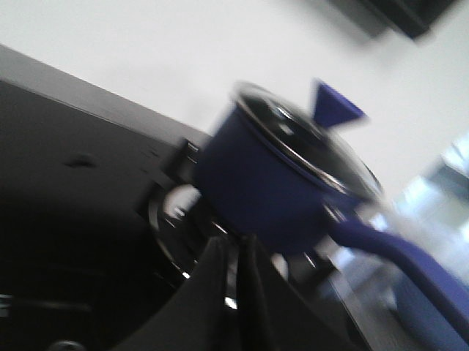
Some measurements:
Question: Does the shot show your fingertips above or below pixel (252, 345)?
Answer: Above.

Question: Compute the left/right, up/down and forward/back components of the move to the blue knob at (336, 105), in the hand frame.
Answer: 90 millimetres to the right, 8 millimetres up, 206 millimetres forward.

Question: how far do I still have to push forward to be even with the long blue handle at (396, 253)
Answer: Around 93 millimetres.

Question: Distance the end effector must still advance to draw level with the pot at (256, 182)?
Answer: Around 154 millimetres.

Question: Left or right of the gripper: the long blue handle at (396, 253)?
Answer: Right.

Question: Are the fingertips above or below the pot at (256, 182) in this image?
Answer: Below.

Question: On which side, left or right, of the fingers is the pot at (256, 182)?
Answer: Right.

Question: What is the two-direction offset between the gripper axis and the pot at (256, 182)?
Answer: 19 millimetres to the right, 40 millimetres down.

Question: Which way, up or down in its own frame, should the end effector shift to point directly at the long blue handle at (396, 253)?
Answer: Down.

